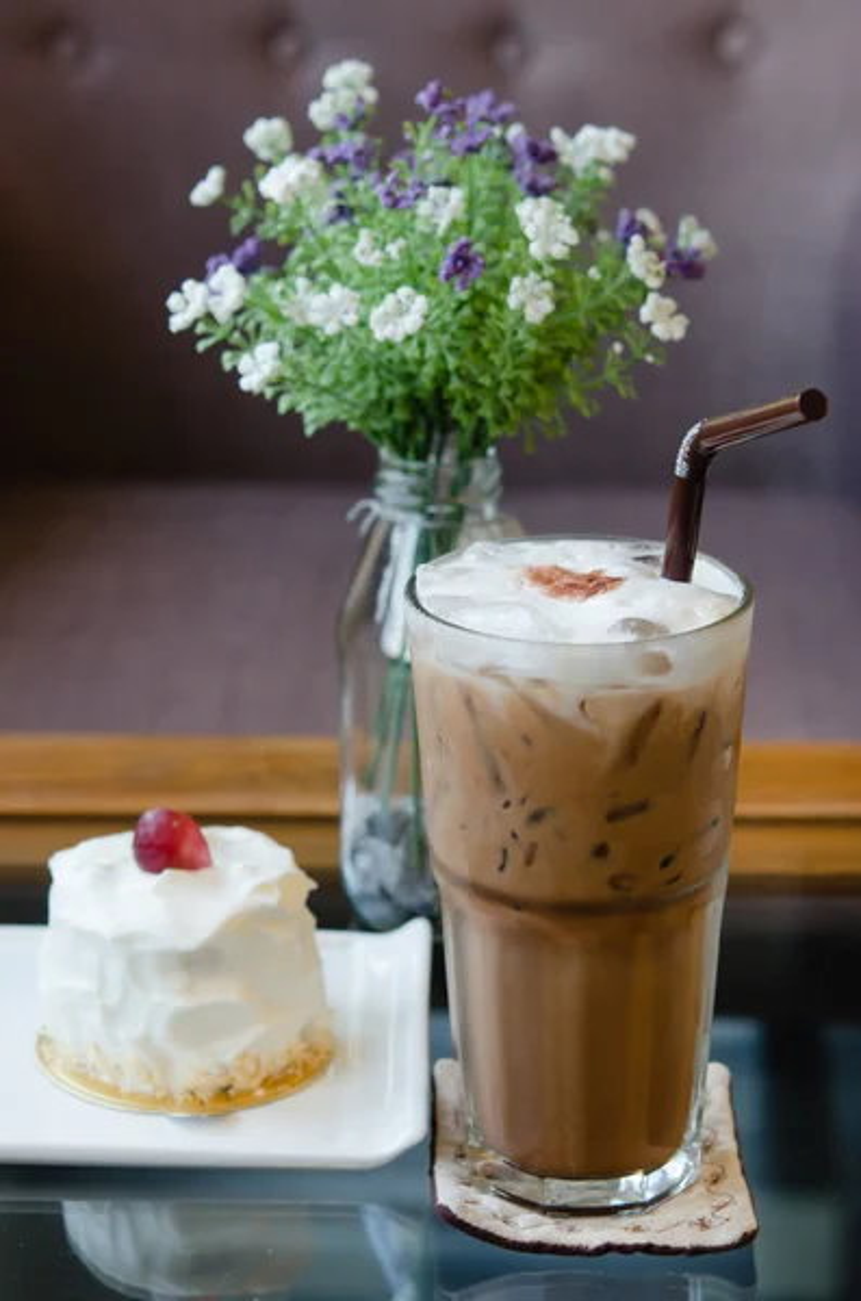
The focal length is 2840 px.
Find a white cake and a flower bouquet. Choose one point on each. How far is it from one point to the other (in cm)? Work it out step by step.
White cake: pixel (183, 970), depth ~ 74.8 cm
Flower bouquet: pixel (428, 354), depth ~ 79.8 cm
Offset in the image plane ~ 18.0 cm
Depth offset = 79.8 - 74.8 = 5.0 cm
Straight-line distance = sqrt(offset in the image plane**2 + depth offset**2) = sqrt(18.0**2 + 5.0**2) = 18.7 cm
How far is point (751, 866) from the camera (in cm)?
86.8
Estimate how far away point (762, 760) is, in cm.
91.3
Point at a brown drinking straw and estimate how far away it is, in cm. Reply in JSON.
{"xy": [703, 458], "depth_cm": 68.3}
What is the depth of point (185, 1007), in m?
0.747
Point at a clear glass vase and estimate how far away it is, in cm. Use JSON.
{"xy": [387, 679], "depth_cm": 86.3}
